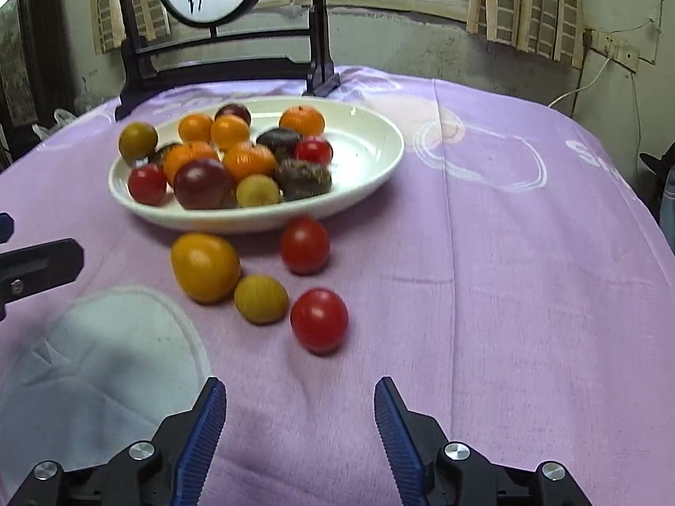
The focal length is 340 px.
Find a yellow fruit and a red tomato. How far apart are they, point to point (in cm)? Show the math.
Yellow fruit: at (204, 261), depth ≈ 17.9 cm
Red tomato: at (319, 317), depth ≈ 15.9 cm
Gap across the image ≈ 6.7 cm
Depth gap = 17.9 - 15.9 = 2.0 cm
Straight-line distance = √(gap across the image² + depth gap²) = √(6.7² + 2.0²) = 7.0 cm
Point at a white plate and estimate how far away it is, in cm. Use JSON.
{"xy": [369, 145], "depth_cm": 30.0}
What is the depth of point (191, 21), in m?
0.406
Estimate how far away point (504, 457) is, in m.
0.123
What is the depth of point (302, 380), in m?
0.161
